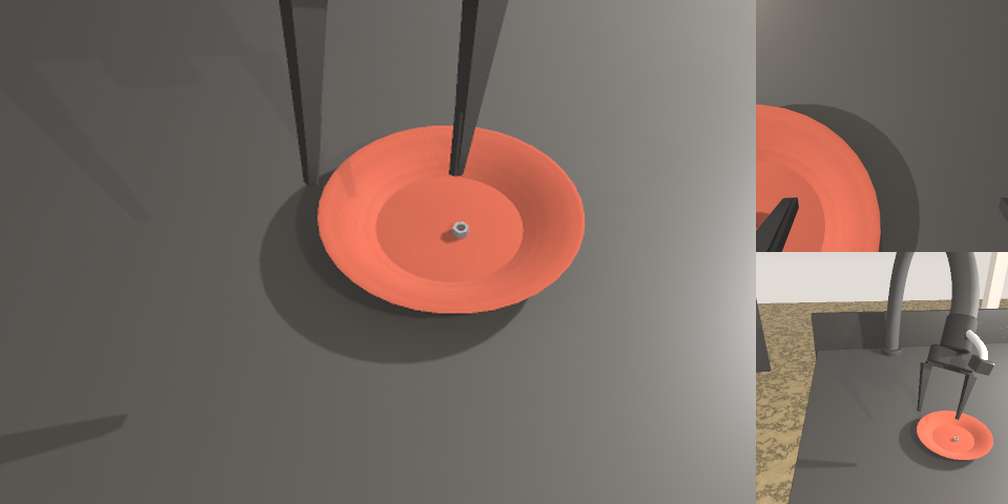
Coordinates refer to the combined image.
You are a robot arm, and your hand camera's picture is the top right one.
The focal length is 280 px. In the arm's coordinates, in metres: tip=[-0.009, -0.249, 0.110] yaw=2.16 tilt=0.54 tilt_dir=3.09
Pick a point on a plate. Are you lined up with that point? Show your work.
Plate: at (775, 168)
Where the gripper would land: (846, 175)
Offset right in the image ≈ -0.049 m
Offset up in the image ≈ 0.005 m
Image right, in the arm's axes = (cos(yaw), sin(yaw)) = (cos(2.16), sin(2.16)) = (-0.556, 0.831)
Image up, in the arm's axes = (-sin(yaw), cos(yaw)) = (-0.831, -0.556)
Move = offset right × image right + offset up × image up = -0.049 × (-0.556, 0.831) + 0.005 × (-0.831, -0.556) = (0.023, -0.043) m
Goal = tip + move = (-0.009, -0.249) + (0.023, -0.043) = (0.014, -0.292) m
Distance to move = √(0.023² + (-0.043)²) = 0.049 m
Lined up (within 0.02 m)? 0.049 ≥ 0.02, so no
